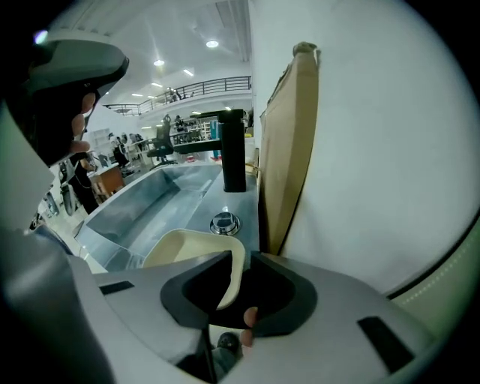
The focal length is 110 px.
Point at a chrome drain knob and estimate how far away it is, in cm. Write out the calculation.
Location: (223, 222)
Edge pixels: (211, 221), (240, 225)
Apparent size = sqrt((240 - 211)^2 + (225 - 221)^2) = 29 px
Real size ≈ 4.8 cm
Distance from the camera = focal length * real size / apparent size = 110 * 4.8 / 29 = 18.2 cm
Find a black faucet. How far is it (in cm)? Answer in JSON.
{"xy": [232, 150], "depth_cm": 22.0}
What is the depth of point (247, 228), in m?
0.173
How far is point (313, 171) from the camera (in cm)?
7.7
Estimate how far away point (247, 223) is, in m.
0.181
